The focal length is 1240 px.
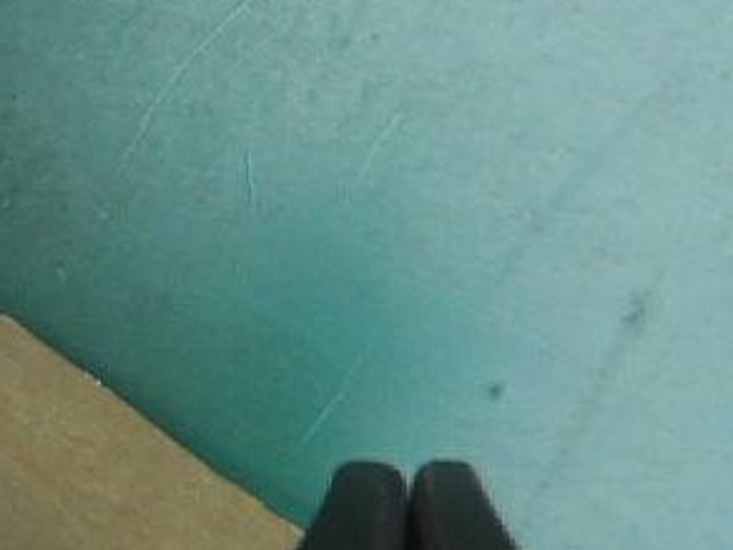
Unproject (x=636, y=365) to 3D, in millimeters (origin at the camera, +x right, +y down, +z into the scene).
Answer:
(62, 21, 285)

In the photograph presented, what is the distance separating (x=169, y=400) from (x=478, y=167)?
0.087 m

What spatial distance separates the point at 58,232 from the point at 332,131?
0.064 metres

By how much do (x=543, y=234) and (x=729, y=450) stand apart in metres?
0.066

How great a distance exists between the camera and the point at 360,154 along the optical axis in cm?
27.9

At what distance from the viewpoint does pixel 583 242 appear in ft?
0.927

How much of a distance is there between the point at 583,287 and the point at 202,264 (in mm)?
87

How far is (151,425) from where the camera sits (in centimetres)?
27.8

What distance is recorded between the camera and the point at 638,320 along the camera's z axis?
0.284 meters

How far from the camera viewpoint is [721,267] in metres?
0.285

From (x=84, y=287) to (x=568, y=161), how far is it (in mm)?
112

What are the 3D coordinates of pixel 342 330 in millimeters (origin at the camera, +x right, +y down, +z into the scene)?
(-5, 12, 281)

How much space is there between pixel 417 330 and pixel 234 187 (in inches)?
2.07

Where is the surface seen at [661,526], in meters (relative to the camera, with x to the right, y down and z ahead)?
(0.068, 0.058, 0.287)

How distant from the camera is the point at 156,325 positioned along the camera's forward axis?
0.278m

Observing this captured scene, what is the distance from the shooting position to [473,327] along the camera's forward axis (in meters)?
0.282

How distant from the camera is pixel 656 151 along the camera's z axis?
282 millimetres

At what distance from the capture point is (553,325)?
28.3cm
